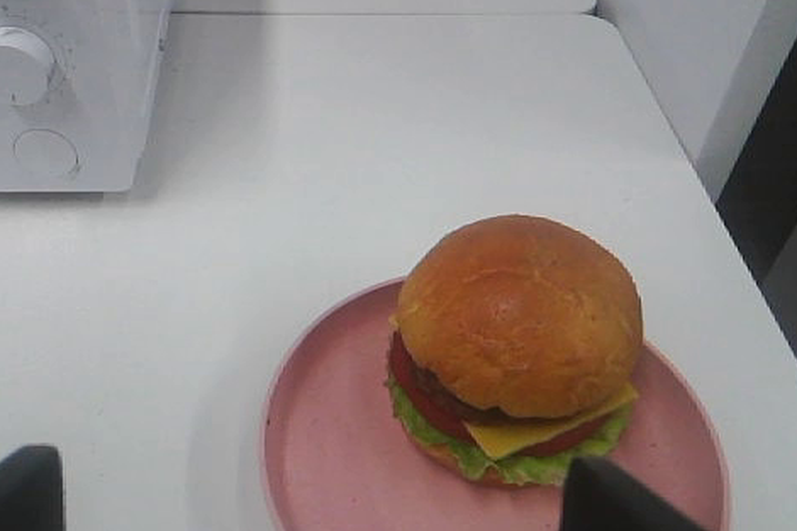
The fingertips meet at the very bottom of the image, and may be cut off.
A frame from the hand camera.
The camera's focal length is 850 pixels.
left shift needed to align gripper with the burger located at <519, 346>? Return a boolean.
false
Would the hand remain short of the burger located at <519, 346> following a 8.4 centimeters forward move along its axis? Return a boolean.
true
